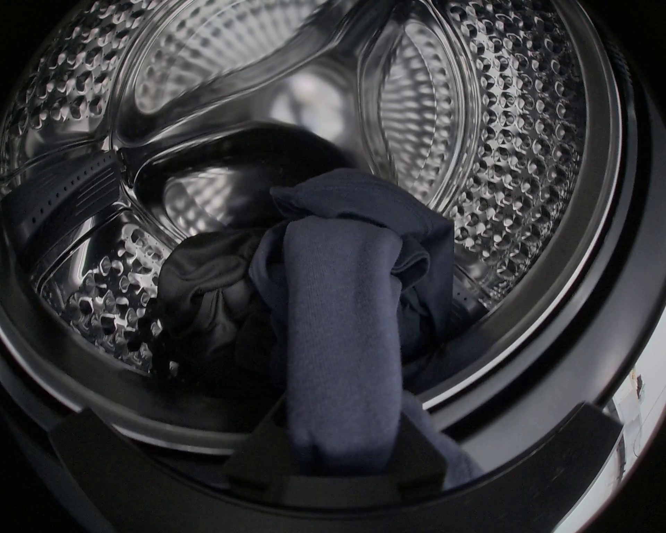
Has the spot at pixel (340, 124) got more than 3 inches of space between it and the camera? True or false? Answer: true
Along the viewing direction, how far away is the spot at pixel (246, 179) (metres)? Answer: approximately 0.181 metres
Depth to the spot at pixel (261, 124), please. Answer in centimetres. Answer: approximately 13.8 centimetres
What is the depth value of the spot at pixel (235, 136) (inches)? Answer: approximately 5.6 inches
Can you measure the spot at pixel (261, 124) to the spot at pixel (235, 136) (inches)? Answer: approximately 1.2 inches
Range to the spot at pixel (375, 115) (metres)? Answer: approximately 0.153 metres
